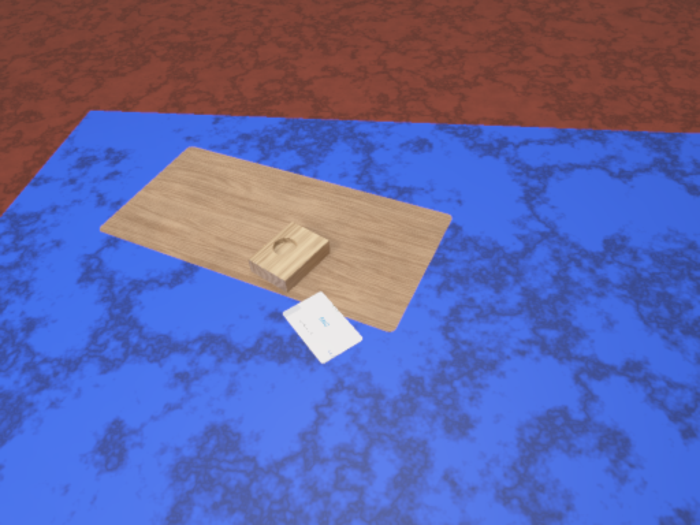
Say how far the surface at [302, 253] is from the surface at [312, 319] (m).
0.087 metres.
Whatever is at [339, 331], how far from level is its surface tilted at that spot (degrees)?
0°.
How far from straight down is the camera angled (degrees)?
43°.
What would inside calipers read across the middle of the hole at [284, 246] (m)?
0.030 metres.
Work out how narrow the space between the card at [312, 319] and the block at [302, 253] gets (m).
0.022 metres.
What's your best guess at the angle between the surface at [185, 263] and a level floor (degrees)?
1°.
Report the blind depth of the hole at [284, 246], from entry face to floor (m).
0.008 metres.
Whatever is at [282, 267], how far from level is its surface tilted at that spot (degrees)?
0°.
